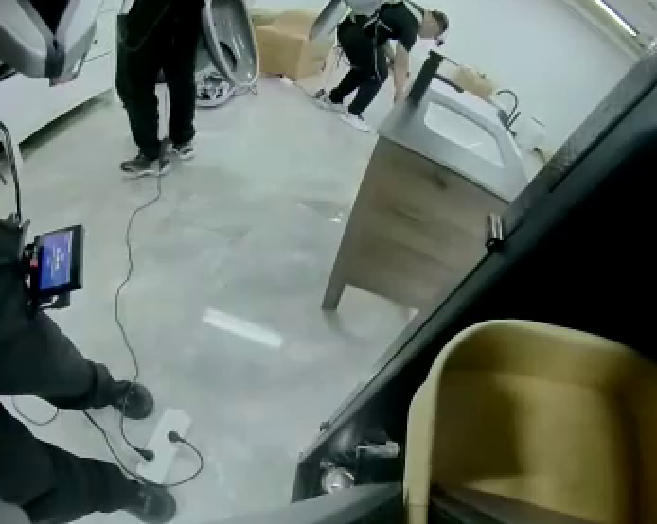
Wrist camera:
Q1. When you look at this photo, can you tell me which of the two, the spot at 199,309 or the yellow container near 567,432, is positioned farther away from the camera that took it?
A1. The spot at 199,309

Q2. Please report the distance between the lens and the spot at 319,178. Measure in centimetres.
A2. 187.7 cm

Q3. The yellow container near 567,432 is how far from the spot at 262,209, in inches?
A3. 63.2 in

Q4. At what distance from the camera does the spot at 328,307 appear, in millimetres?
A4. 1230 mm

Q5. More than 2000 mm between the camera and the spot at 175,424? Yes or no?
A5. No

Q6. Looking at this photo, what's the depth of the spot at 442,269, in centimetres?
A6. 92.3 cm

